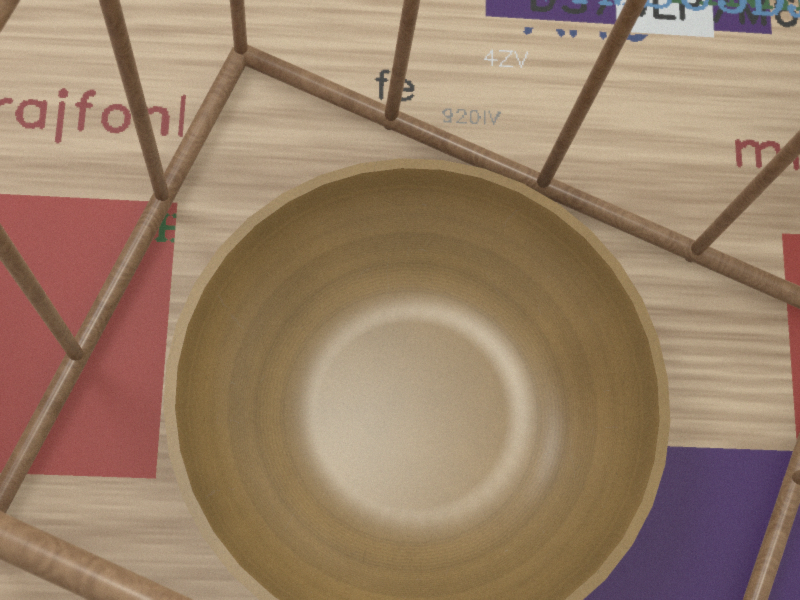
Input: From this vantage point, how far off is the bowl at (416, 393)? I need it in centimeters.
Output: roughly 35.8 cm
Input: What's the as-the-crow-flies distance from the spot at pixel (586, 298) to the bowl at (416, 393)? I need it in centimeters.
Output: roughly 5.6 cm
Input: From where this photo was taken, how far away is the spot at pixel (308, 503)? I need it in centimeters.
Output: roughly 34.6 cm
Input: is the camera less than 80 cm away from the spot at pixel (136, 321)
(yes/no)
Output: yes
